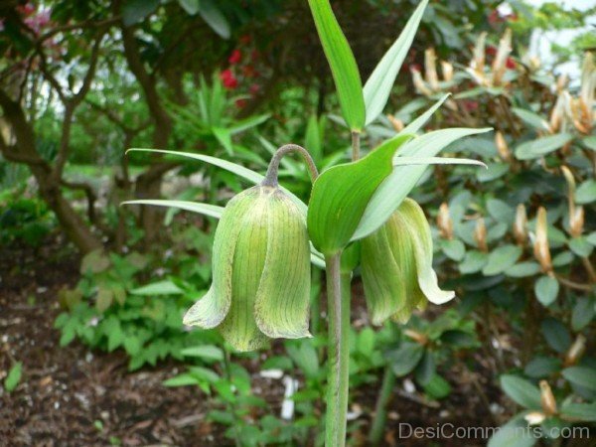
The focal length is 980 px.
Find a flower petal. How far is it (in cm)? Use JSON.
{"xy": [284, 272], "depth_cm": 23.6}
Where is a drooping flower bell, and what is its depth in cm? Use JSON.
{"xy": [257, 272], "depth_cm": 23.8}
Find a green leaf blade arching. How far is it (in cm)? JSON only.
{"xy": [225, 166], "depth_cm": 24.8}
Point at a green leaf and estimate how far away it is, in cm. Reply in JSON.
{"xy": [212, 214], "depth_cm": 26.2}
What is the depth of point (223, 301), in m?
0.24
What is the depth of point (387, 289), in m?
0.26
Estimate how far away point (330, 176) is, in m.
0.22
